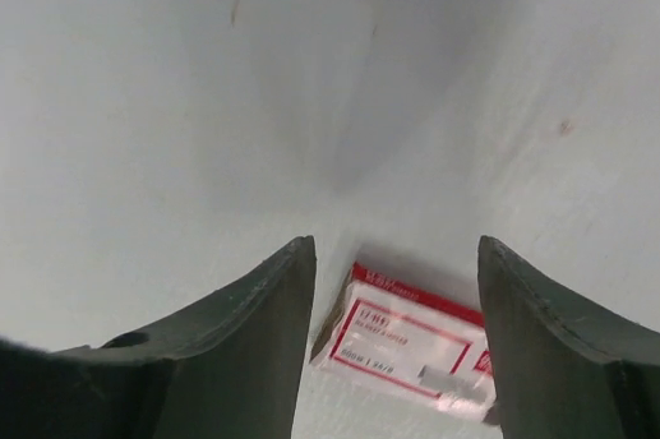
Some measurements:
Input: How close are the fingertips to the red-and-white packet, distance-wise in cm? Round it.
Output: 4 centimeters
